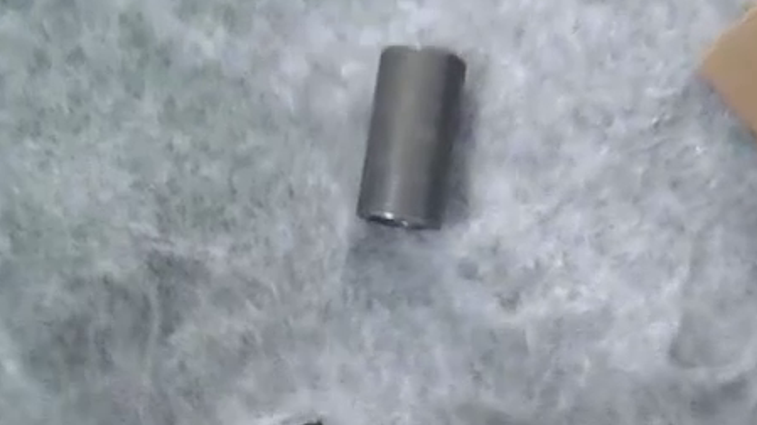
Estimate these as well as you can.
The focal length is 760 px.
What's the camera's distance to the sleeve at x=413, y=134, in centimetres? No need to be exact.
16 centimetres, roughly.
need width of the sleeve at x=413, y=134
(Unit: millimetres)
It's about 19 millimetres across.
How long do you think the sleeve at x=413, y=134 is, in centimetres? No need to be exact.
Maybe 4 centimetres.
